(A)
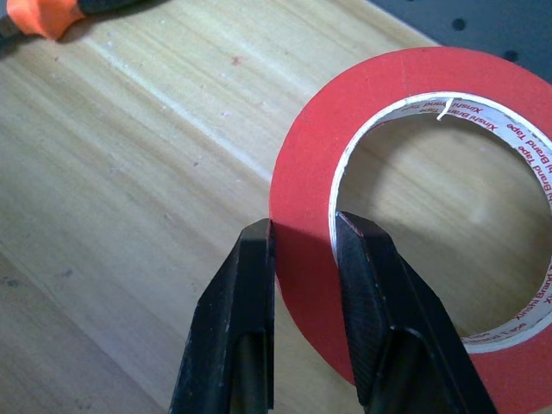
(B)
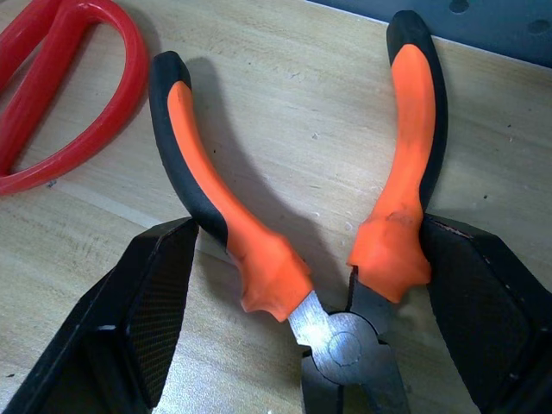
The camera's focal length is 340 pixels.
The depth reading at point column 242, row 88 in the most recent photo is 12.0 centimetres.
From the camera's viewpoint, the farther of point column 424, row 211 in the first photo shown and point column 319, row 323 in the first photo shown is point column 424, row 211 in the first photo shown.
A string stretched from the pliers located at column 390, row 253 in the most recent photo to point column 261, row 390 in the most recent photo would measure 5.3 centimetres.
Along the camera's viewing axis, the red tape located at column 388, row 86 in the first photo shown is 10.8 centimetres out.
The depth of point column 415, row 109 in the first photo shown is 11.4 centimetres.
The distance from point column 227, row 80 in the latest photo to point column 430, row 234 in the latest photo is 8.4 centimetres.
